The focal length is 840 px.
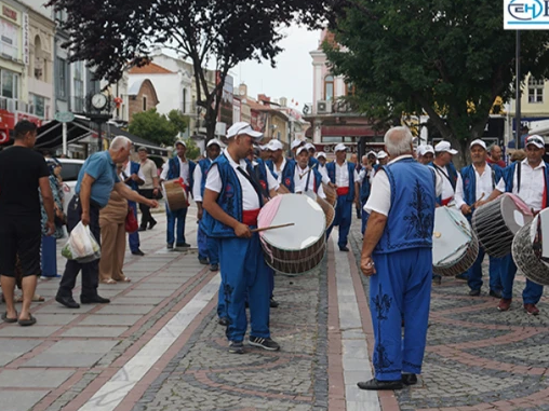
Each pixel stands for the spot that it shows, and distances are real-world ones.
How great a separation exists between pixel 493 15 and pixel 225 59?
566 inches

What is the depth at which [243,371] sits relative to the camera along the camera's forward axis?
6.26 metres

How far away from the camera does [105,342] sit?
7.32 m

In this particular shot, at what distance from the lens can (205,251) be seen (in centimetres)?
1298

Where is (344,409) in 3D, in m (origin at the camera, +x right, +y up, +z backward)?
(0.44, -1.30, -5.31)

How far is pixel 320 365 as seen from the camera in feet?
21.3

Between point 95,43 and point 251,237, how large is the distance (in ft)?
35.9

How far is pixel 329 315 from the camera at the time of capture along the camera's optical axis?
28.4 ft

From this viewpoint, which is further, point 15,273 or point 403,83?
point 403,83

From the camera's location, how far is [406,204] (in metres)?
5.63

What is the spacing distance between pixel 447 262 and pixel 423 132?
165 ft

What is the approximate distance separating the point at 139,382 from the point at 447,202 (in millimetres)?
5542

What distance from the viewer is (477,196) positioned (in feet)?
33.2

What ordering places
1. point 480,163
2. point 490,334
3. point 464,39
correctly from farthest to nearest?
point 464,39 → point 480,163 → point 490,334

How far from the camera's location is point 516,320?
27.0 ft

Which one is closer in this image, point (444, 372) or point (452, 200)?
point (444, 372)

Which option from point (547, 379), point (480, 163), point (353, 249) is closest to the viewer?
point (547, 379)

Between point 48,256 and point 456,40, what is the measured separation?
69.3 ft

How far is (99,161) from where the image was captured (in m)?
9.36

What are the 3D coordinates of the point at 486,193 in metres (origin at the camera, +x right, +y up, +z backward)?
(2.58, 0.14, -10.08)

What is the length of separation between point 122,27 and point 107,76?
155cm

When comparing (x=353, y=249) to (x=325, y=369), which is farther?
(x=353, y=249)

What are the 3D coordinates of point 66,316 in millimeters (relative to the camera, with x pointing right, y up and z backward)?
(-2080, -1115, -8499)
